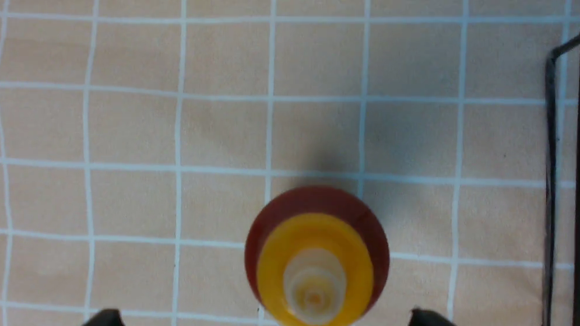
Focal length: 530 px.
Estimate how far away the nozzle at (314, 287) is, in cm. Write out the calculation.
Actual size ≈ 1.9 cm
Opposite edges: (313, 249), (316, 325)
Size in the image = √((316 - 313)² + (325 - 249)²) = 76 px
Distance from the camera = focal length · actual size / size in the image = 530 · 1.9 / 76 = 13.2 cm
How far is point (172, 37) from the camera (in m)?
0.287
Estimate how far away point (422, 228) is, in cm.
26.9
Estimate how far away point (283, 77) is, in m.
0.280
